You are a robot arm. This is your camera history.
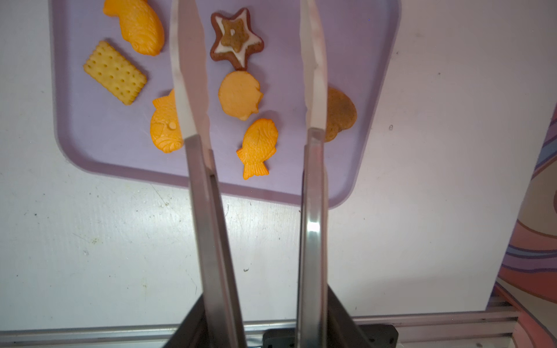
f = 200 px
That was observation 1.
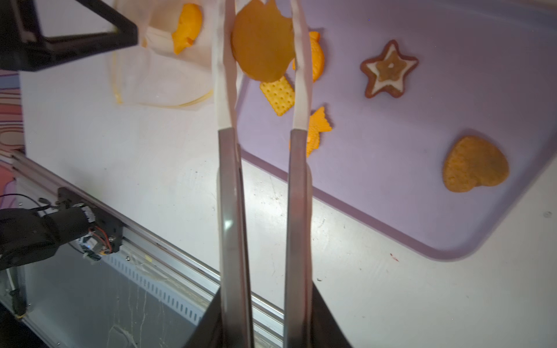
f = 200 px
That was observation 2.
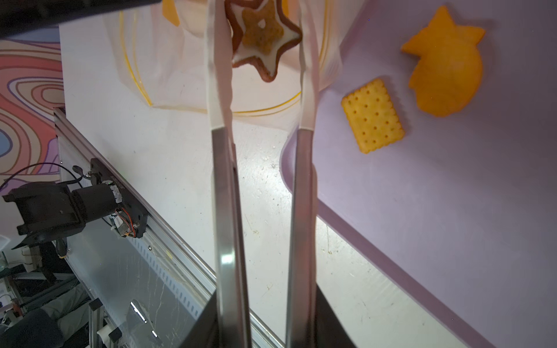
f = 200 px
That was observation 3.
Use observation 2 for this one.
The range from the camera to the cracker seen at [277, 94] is 24.7 cm.
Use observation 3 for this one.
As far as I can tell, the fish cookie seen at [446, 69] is 12.9 cm from the camera.
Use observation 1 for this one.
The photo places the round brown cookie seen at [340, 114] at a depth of 21.0 cm.
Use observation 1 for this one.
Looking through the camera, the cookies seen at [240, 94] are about 19.6 cm away.
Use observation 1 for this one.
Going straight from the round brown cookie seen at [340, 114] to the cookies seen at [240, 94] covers 10.8 cm.
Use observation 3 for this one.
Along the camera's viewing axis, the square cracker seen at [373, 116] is 15.9 cm out.
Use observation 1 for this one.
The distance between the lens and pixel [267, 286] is 26.3 cm.
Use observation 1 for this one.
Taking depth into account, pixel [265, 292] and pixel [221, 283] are 23.3 cm apart.
